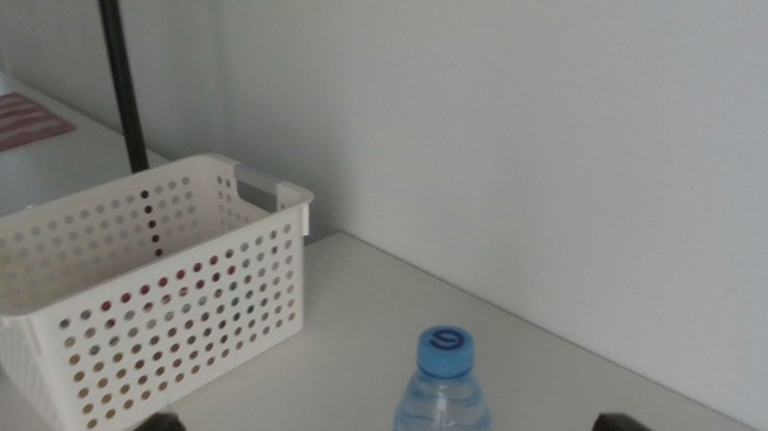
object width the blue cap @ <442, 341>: 29 mm
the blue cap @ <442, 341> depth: 368 mm
